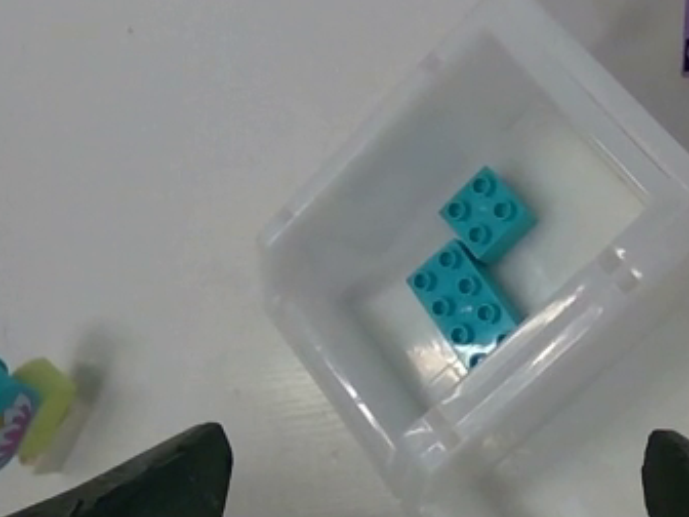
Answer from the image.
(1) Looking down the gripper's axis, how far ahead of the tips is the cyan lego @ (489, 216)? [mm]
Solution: 200 millimeters
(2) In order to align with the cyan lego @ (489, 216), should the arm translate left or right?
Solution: right
